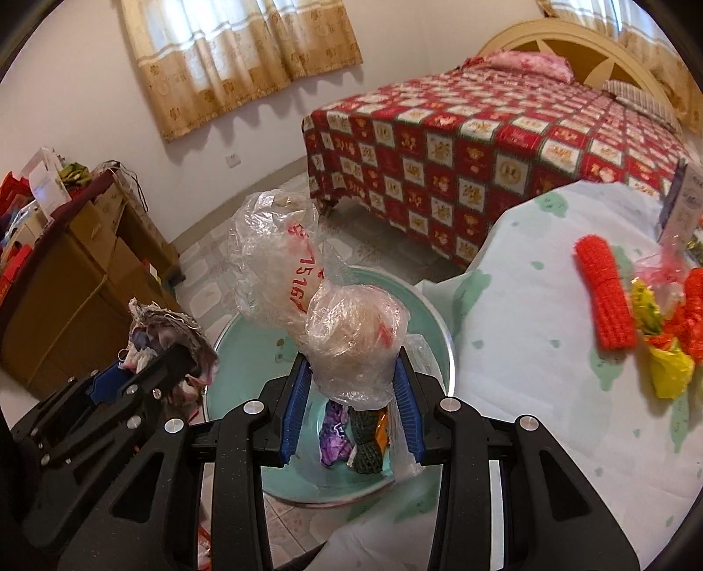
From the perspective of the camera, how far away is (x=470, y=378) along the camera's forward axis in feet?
0.527

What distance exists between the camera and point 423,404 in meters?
0.078

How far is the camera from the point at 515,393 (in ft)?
0.467

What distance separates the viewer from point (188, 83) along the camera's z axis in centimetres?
102.8

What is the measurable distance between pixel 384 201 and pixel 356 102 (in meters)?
0.397

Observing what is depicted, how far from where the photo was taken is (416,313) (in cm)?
23.2

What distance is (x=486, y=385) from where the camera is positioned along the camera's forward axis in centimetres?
15.3

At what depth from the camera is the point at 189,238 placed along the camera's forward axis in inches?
64.11

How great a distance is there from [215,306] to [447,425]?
51.03 inches

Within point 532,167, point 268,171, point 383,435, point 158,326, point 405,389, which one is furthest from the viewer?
point 268,171

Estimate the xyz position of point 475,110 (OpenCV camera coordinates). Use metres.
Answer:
(0.331, -0.464, 0.538)

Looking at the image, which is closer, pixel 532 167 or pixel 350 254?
pixel 532 167

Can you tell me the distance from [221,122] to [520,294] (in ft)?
6.027

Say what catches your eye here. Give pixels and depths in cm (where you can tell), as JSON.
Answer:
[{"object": "rags", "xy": [167, 333], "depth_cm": 12.3}, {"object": "crumpled clear plastic bag", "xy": [325, 302]}, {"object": "box", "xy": [685, 206]}, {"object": "orange mesh roll", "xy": [604, 294]}]

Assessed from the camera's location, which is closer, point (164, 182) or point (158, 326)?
point (158, 326)

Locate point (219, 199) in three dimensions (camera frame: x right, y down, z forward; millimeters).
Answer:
(-886, -613, 1647)

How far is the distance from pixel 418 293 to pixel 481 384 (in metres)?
0.095

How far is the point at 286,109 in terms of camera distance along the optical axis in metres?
1.564
